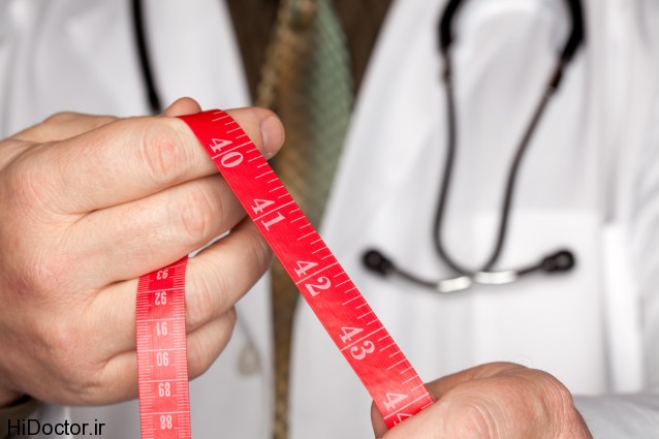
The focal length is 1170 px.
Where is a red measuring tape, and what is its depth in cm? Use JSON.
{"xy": [305, 274], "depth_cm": 37.6}
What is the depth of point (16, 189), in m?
0.398
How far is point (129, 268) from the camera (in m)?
0.398
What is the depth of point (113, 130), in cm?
38.9
